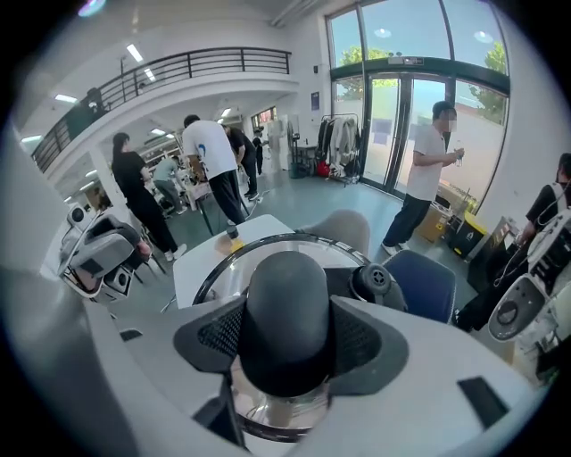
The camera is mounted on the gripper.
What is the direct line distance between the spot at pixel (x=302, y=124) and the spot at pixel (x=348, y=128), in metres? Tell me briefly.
They're about 2.11 meters apart.
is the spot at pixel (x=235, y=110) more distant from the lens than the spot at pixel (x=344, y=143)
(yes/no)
yes
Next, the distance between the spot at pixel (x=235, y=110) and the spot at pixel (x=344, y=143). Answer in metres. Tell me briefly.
Just about 5.54 meters.
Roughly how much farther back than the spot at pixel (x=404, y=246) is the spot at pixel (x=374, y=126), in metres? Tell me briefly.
That's about 0.88 meters.
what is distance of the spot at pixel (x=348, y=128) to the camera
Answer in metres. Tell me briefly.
It's roughly 2.43 meters from the lens.
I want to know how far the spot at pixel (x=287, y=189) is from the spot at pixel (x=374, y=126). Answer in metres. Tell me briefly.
approx 2.64 meters
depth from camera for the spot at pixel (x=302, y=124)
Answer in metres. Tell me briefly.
Close to 3.83 meters.
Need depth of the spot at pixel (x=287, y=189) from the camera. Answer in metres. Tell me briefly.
Close to 3.30 meters.
